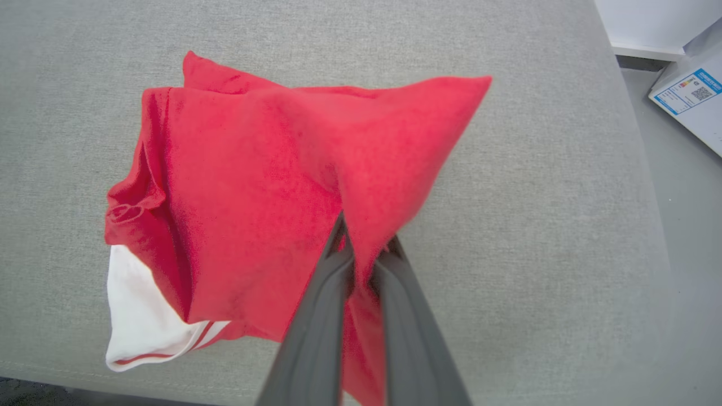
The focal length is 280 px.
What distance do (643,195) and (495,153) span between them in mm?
133

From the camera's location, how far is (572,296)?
0.646 ft

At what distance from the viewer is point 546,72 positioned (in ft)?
0.81

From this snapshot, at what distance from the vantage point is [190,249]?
17.4 centimetres

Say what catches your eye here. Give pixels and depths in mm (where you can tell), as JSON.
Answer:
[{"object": "garment", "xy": [236, 185], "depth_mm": 179}, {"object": "labelled white box", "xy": [690, 101]}]

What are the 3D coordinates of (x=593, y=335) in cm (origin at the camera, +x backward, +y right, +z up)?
(-19.1, 16.8, -9.9)

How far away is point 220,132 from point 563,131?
27.1cm

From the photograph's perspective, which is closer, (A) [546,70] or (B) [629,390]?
(B) [629,390]

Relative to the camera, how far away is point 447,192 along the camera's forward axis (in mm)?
209

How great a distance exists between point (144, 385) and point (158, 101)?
0.20 m

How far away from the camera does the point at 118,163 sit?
0.670ft

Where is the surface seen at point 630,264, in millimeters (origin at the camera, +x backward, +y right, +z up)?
(-205, 210, -51)

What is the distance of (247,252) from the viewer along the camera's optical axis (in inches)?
6.71

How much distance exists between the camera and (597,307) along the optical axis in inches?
7.71

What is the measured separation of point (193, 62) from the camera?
8.38 inches

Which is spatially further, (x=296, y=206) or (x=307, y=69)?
(x=307, y=69)

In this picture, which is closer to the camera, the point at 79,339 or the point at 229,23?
the point at 79,339
